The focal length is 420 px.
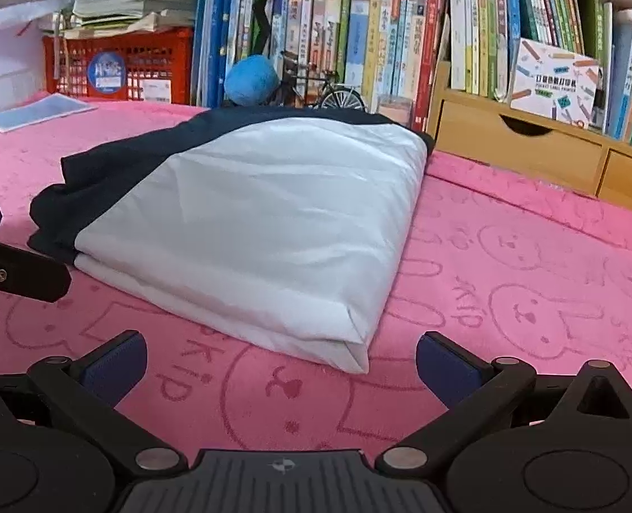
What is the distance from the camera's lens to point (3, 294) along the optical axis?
20.5 centimetres

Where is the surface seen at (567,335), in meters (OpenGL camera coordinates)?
(0.165, -0.053, -0.238)

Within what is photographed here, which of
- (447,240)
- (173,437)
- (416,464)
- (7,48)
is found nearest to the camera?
(416,464)

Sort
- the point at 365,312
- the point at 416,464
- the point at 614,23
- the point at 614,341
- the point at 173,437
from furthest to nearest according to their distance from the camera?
the point at 614,23 > the point at 614,341 > the point at 365,312 > the point at 173,437 > the point at 416,464

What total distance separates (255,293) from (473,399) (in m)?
0.136

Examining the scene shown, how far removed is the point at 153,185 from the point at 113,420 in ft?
0.772

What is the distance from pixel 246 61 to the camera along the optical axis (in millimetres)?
549

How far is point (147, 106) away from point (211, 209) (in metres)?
0.451

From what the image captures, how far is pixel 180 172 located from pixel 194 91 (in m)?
0.384

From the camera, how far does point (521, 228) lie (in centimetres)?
37.1

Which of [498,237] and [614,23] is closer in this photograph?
[498,237]

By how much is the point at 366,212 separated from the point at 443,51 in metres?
0.383

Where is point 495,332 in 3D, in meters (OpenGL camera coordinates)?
(0.109, -0.046, -0.238)

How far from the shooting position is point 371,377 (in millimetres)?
200

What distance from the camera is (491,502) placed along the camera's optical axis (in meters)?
0.048

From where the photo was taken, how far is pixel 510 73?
496 mm

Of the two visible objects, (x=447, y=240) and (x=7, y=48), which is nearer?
(x=447, y=240)

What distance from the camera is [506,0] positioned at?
0.469 metres

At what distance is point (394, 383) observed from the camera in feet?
0.649

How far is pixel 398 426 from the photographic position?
17.6 cm

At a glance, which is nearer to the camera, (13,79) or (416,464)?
(416,464)

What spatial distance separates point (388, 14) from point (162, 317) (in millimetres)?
509

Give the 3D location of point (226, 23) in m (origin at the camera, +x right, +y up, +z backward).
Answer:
(-0.128, 0.344, -0.549)
